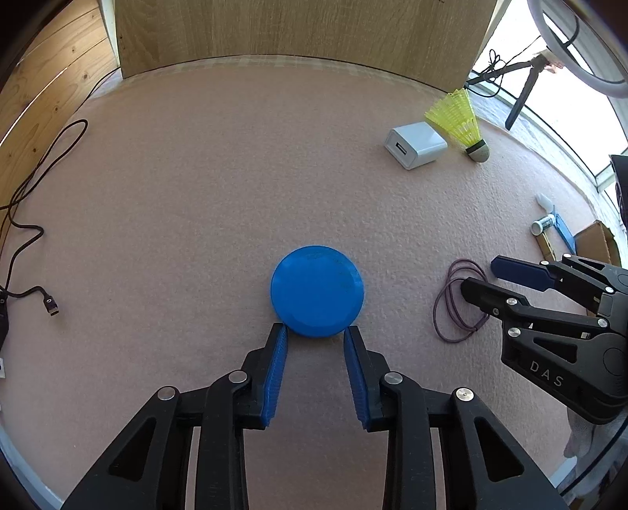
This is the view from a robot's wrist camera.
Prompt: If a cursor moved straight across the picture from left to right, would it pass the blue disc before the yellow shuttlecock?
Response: Yes.

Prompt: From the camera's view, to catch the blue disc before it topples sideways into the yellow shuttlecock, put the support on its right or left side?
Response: Right.

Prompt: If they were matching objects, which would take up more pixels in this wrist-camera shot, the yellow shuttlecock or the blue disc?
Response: The blue disc.

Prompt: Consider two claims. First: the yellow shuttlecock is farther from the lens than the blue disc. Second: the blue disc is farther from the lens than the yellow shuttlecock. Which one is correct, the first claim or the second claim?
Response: The first claim.

